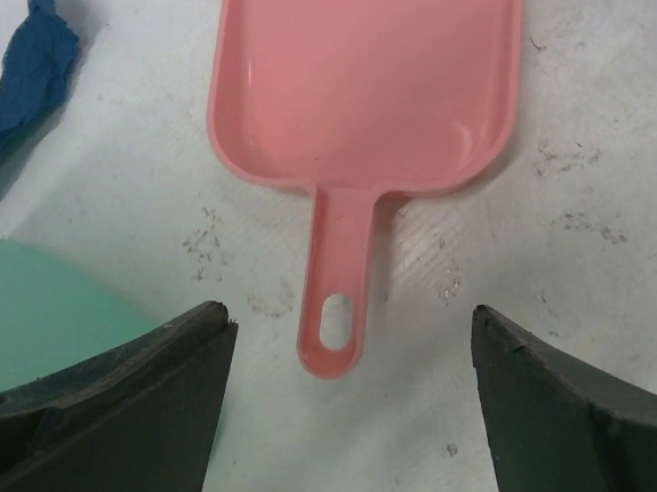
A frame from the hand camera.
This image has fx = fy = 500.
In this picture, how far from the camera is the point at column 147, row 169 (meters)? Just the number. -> 0.275
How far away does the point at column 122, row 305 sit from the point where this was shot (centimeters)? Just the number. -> 26.7
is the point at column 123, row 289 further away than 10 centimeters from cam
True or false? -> True.
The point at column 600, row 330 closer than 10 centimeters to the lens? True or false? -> False.
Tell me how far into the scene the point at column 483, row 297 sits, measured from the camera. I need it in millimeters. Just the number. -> 224
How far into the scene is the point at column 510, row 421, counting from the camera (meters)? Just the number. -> 0.102
